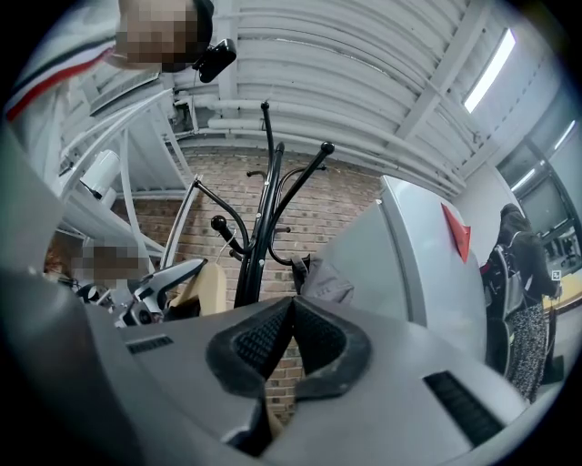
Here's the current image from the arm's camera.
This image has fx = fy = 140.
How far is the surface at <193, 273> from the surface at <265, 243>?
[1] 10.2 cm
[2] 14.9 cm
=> [2]
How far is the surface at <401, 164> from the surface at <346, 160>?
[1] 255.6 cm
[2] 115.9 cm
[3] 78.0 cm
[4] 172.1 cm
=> [3]
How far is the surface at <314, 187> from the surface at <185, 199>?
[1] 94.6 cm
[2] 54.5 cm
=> [1]
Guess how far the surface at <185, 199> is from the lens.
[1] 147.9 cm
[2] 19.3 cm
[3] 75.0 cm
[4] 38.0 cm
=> [3]
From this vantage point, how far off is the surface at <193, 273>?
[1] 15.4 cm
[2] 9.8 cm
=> [1]
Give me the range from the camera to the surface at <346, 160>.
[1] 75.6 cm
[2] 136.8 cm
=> [2]
